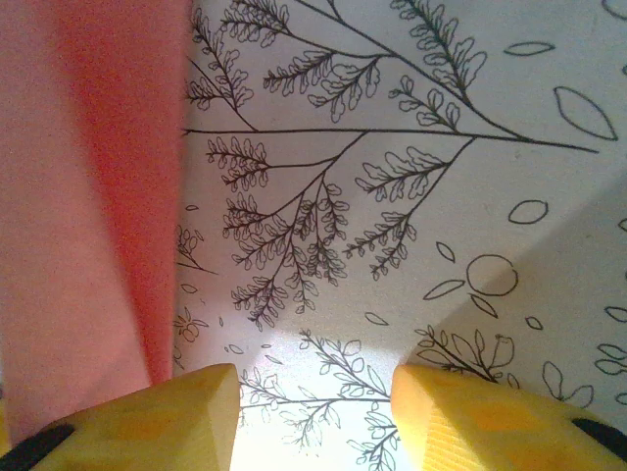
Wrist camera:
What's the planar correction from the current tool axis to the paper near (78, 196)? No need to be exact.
left by 7 cm and up by 4 cm
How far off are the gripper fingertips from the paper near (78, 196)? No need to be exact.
8 cm
